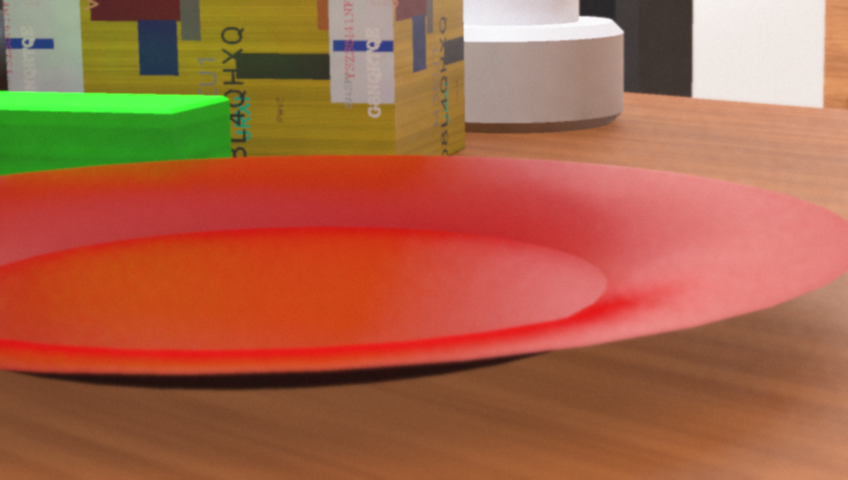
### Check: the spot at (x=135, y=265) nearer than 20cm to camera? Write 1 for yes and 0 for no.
0

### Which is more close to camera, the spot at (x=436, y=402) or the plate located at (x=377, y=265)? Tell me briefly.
That would be the spot at (x=436, y=402).

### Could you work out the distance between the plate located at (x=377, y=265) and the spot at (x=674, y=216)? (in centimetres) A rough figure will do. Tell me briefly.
~6cm

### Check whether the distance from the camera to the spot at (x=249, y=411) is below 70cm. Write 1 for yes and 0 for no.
1

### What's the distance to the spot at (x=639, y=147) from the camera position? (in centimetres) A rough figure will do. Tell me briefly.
It's 59cm away.

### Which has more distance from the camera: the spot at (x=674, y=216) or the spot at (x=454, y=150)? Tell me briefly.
It's the spot at (x=454, y=150).

